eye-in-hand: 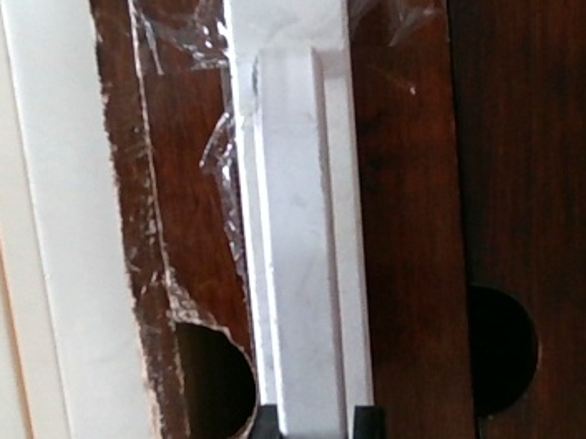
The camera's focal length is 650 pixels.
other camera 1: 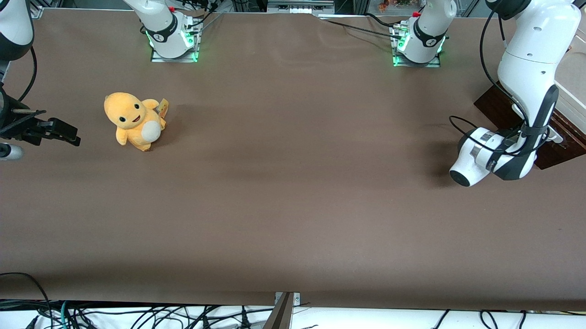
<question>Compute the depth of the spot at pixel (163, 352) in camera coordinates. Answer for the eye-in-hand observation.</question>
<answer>about 18.7 centimeters</answer>
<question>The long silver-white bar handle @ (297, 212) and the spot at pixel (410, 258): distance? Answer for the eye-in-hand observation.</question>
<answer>about 4.6 centimeters</answer>
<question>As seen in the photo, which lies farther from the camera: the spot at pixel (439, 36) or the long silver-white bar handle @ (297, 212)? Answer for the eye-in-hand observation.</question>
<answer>the spot at pixel (439, 36)</answer>
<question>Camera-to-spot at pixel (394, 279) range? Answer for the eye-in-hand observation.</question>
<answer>about 17.4 centimeters</answer>
